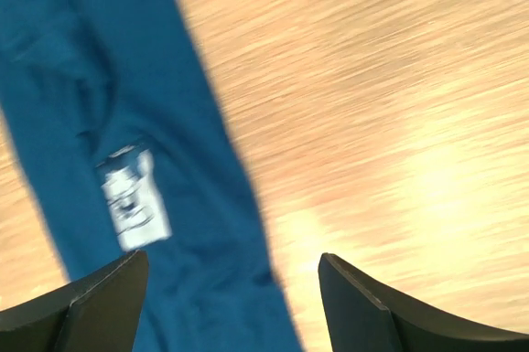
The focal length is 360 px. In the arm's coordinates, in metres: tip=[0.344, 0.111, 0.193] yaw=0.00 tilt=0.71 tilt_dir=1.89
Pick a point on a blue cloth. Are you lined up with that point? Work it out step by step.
Blue cloth: at (131, 165)
Going straight down, the gripper lands at: (287, 198)
Error right in the picture: about -0.153 m
Error up in the picture: about 0.027 m
Picture right, in the arm's axes = (cos(yaw), sin(yaw)) = (cos(0.00), sin(0.00)) = (1.000, 0.000)
Picture up, in the arm's axes = (-sin(yaw), cos(yaw)) = (0.000, 1.000)
Move = error right * picture right + error up * picture up = -0.153 * (1.000, 0.000) + 0.027 * (0.000, 1.000) = (-0.153, 0.027) m
New position = tip + move = (0.344, 0.111) + (-0.153, 0.027) = (0.191, 0.138) m
Distance to move = sqrt((-0.153)^2 + 0.027^2) = 0.155 m
Lined up (within 0.02 m)? 0.155 >= 0.02, so no
